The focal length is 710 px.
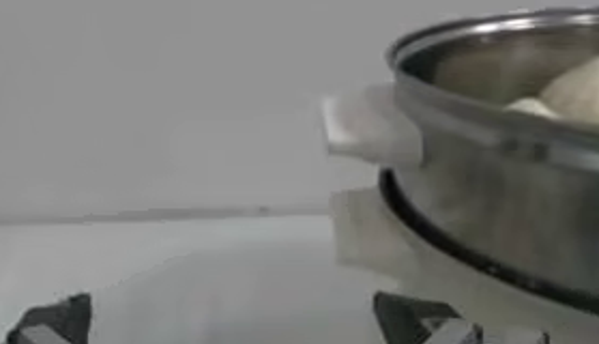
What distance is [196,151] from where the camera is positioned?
2.280ft

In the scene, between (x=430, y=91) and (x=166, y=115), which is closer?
(x=430, y=91)

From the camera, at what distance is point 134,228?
2.256 feet

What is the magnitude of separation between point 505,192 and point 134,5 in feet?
1.47

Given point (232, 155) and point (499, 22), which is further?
point (232, 155)

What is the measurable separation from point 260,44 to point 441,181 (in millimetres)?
371

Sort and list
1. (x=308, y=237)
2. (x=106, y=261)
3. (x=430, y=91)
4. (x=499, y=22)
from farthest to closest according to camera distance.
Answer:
(x=308, y=237) → (x=106, y=261) → (x=499, y=22) → (x=430, y=91)

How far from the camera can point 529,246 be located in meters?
0.30

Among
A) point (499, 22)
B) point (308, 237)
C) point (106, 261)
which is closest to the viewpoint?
point (499, 22)

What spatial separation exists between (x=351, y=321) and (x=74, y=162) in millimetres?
322

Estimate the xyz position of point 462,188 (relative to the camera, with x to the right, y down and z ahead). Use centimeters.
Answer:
(6.8, 0.6, 31.8)

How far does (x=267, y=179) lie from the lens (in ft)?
2.34

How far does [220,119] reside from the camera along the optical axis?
0.69 m

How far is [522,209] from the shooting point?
294mm

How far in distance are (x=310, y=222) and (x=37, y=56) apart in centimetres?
31.0

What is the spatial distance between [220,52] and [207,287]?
0.22 metres

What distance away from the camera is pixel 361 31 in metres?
0.67

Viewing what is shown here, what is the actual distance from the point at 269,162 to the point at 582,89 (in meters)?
0.33

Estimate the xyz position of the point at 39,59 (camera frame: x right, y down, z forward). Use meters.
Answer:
(-0.251, -0.108, 0.649)

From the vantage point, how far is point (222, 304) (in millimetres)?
565

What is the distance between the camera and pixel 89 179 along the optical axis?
0.69m

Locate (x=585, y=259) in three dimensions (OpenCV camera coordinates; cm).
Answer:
(10.5, 3.2, 28.3)

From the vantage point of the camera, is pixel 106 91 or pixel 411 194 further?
pixel 106 91
